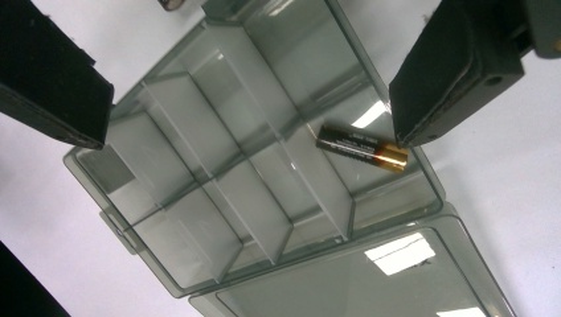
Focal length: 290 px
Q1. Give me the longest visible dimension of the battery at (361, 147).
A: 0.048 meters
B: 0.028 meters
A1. A

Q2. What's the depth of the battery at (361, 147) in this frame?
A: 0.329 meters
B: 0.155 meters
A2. B

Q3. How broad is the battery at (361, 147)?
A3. 0.014 meters.

